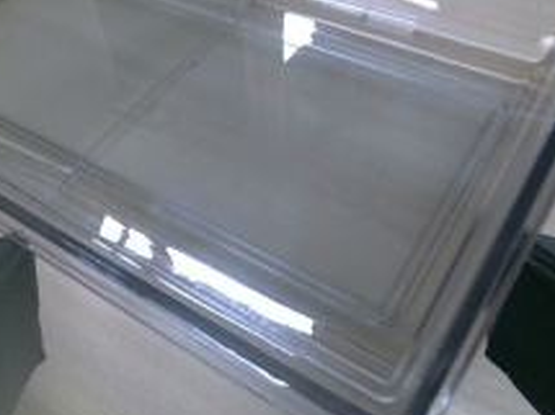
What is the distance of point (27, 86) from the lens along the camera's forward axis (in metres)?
0.225

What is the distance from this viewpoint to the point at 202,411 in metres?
0.147

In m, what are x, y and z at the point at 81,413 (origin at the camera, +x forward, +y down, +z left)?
(0.147, 0.056, 0.054)

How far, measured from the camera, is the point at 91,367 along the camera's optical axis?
0.508 ft

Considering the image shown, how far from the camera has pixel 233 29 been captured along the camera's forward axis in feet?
0.795

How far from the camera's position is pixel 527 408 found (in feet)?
0.488

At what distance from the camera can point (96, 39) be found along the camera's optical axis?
0.791ft

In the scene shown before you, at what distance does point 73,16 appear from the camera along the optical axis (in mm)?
251

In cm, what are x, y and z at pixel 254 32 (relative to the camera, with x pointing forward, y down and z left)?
(24.0, -7.4, 1.1)

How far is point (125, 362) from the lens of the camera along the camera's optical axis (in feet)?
0.511

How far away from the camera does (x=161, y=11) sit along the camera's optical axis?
252 mm
